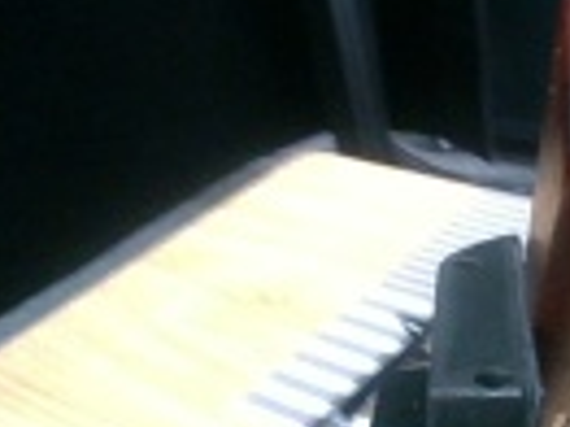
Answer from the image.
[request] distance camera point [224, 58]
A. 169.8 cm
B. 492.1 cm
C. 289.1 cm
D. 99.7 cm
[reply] A
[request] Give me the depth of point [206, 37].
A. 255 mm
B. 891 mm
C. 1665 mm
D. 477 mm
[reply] C
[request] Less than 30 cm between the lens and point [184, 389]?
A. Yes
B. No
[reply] B
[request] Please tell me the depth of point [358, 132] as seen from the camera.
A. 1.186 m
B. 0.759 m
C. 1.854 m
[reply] C
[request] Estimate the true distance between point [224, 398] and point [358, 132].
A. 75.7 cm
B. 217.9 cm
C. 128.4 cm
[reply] C
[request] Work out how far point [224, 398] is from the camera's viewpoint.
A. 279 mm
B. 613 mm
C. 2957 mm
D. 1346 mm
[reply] B
